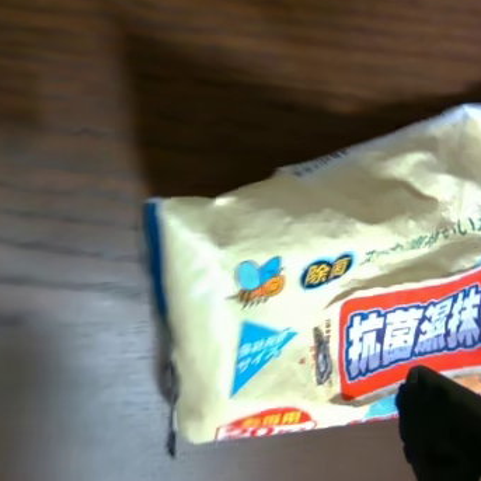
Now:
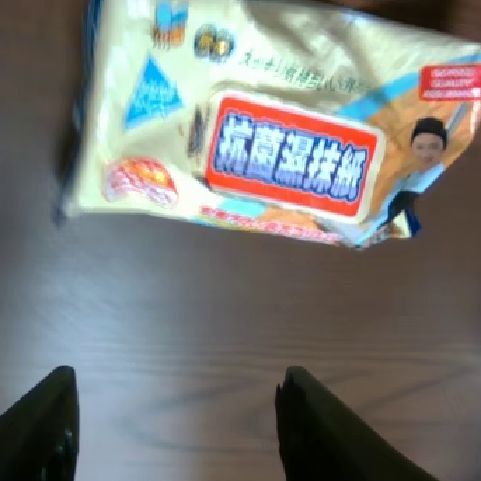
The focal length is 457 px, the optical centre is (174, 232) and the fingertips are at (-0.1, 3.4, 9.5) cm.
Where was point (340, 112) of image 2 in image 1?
out of view
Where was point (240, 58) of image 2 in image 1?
[361, 260]
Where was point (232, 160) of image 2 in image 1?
[365, 359]
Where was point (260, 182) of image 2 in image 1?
[399, 364]
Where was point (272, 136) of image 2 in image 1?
[408, 317]
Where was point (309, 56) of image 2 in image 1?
[432, 207]
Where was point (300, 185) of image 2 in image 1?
[445, 347]
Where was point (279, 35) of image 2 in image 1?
[397, 215]
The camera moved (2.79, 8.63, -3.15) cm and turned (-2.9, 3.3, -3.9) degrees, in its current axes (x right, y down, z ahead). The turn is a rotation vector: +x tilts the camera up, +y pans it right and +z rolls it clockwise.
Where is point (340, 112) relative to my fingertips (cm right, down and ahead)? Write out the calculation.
Same point in image 1: out of view, so can't triangulate
Estimated depth ≈ 21.5 cm
Right of the camera = (x - centre x) · depth / focal length = (340 - 174) · 21.5 / 457 = 7.8 cm
Down from the camera = (y - centre y) · depth / focal length = (112 - 232) · 21.5 / 457 = -5.6 cm
From the fingertips = (right, down, depth) - fingertips = (7.8, -5.6, 21.5) - (-0.1, 3.4, 9.5) = (7.9, -9.0, 12.0) cm
Is that point where the fingertips would close? no
